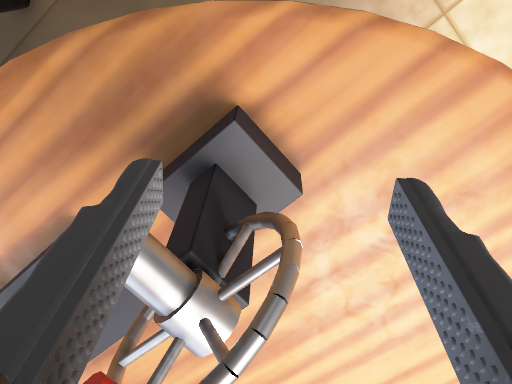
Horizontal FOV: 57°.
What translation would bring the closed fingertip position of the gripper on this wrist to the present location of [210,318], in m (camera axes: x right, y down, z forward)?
(-0.035, 0.078, 0.121)

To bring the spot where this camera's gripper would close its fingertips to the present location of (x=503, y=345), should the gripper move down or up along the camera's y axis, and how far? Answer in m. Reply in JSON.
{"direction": "down", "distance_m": 0.030}

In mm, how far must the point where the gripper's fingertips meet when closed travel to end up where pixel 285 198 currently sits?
292

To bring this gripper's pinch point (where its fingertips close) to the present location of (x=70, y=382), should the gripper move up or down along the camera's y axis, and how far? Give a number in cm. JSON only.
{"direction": "down", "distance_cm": 3.8}

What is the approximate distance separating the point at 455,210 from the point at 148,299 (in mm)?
371

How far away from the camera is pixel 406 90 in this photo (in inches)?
18.25

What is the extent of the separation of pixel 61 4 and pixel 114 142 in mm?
838

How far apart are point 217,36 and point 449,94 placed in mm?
233

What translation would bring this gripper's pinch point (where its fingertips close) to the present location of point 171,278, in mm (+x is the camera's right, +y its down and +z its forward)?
(-58, 53, 116)

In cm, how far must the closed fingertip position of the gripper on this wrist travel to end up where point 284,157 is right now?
32.1

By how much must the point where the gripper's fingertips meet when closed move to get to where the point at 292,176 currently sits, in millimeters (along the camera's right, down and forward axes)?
(28, -15, 296)

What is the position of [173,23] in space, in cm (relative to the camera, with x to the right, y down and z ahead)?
(-7.8, -15.9, 44.5)

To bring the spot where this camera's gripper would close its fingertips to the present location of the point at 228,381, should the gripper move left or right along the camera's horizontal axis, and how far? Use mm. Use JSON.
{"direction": "left", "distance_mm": 21}

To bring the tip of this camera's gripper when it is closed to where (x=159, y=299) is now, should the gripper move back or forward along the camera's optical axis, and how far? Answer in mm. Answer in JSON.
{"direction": "forward", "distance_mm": 116}

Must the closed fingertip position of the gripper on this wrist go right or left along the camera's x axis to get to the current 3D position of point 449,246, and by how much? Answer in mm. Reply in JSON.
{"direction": "right", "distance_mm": 43}

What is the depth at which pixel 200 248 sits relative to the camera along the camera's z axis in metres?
0.323

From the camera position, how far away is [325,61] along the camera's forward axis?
454mm

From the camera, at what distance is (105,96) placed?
478 millimetres

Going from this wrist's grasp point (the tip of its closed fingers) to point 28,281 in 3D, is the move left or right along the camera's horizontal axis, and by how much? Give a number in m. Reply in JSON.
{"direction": "left", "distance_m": 0.055}

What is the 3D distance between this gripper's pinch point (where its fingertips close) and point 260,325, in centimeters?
9.5
